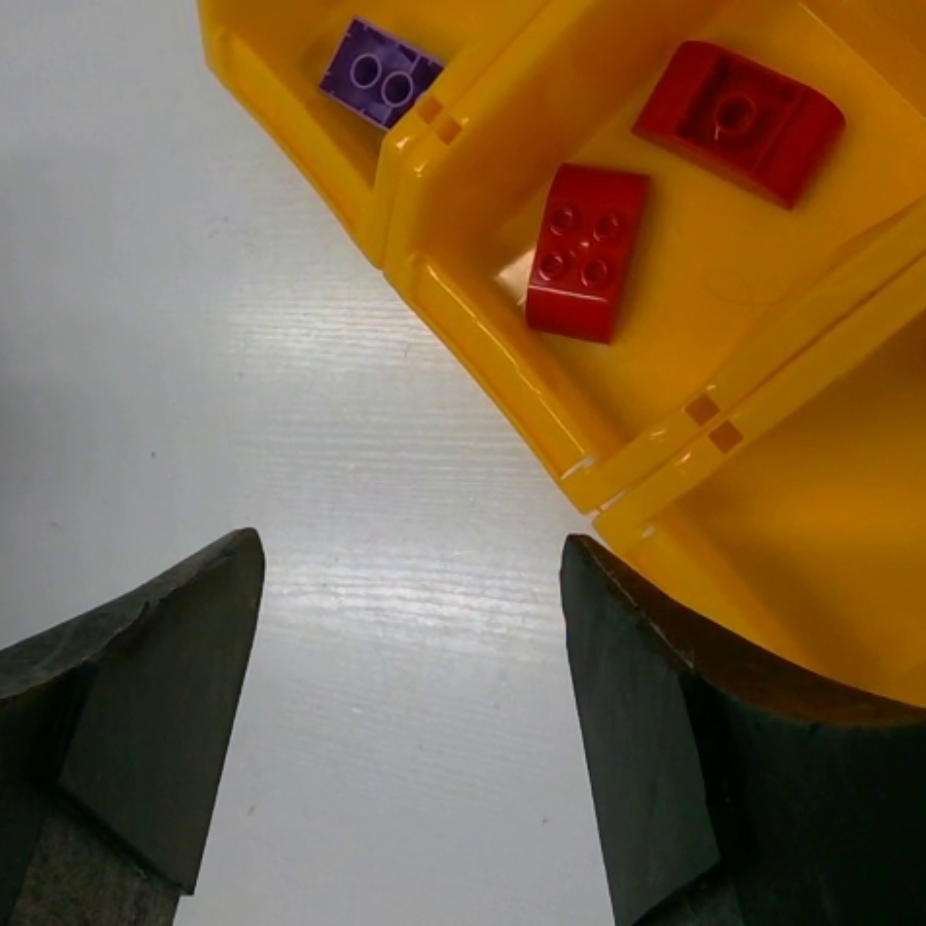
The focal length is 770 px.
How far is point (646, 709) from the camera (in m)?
0.087
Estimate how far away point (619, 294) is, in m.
0.276
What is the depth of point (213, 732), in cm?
11.9
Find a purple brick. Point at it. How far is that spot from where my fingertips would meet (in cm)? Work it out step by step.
Where the fingertips would meet: at (409, 550), depth ≈ 14.9 cm
Purple brick: at (378, 74), depth ≈ 28.8 cm
Forward = object depth − fingertip depth = 28.8 − 14.9 = 13.9 cm
Right of the fingertips ≈ -1.7 cm
Down from the fingertips ≈ -16.3 cm
Distance = √(forward² + right² + down²) = √(13.9² + (-1.7)² + (-16.3)²) = 21.5 cm
